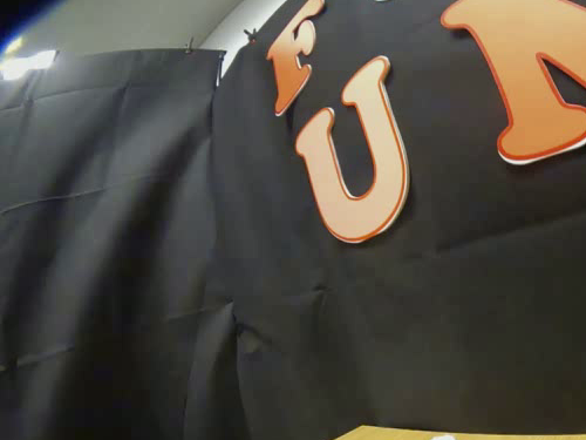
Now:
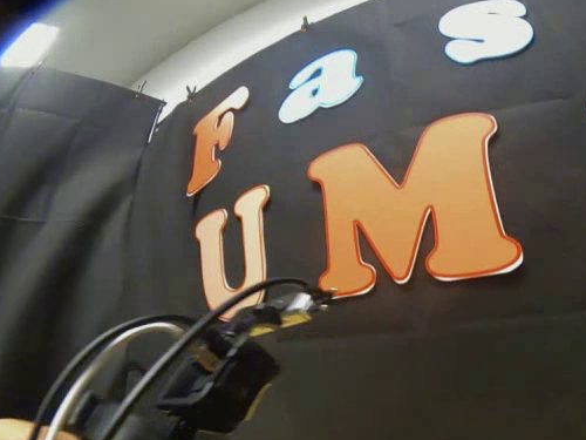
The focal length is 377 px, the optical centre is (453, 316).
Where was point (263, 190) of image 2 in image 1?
[378, 62]
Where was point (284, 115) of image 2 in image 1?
out of view
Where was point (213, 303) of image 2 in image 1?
[334, 222]
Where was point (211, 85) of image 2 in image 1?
[274, 16]
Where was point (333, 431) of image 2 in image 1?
[546, 375]
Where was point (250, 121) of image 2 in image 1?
[335, 18]
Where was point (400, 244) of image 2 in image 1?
out of view
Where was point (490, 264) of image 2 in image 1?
out of view
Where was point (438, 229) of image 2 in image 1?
out of view
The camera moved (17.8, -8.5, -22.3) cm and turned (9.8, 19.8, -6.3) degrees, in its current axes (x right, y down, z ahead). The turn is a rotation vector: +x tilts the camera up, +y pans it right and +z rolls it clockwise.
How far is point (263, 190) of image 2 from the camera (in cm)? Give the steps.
Same point in image 1: (378, 62)
Lens distortion: too large to triangulate
Estimated depth ≈ 71.6 cm
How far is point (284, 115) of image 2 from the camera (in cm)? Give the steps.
Same point in image 1: out of view, so can't triangulate
Estimated depth ≈ 70.4 cm
